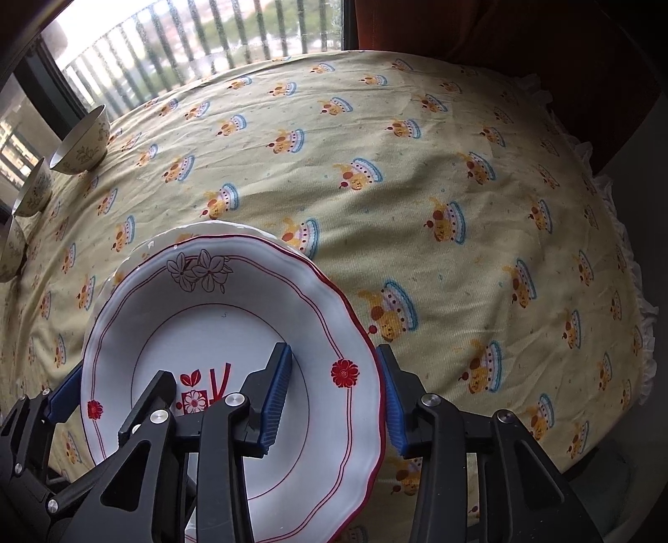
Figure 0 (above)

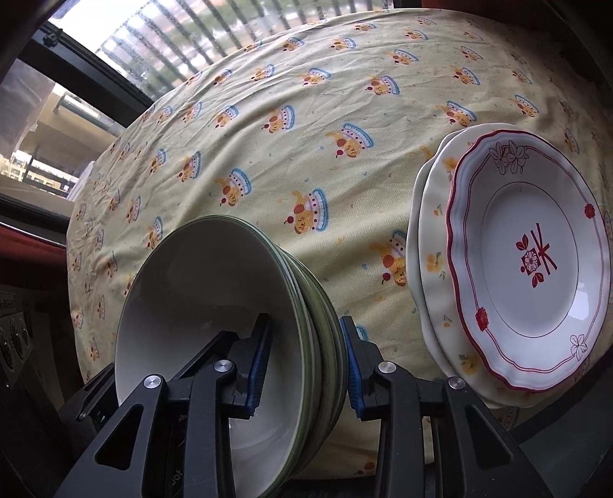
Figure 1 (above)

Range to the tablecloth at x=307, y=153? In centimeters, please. 19.7 centimeters
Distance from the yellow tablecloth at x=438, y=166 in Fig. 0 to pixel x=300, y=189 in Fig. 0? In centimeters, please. 12.3 centimeters
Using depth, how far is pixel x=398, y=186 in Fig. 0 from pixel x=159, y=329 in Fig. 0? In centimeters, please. 20.2 centimeters
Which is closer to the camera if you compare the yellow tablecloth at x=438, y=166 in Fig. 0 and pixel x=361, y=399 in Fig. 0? pixel x=361, y=399 in Fig. 0
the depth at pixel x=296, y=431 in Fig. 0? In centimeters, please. 11.3 centimeters
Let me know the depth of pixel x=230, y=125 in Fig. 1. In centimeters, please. 23.0 centimeters
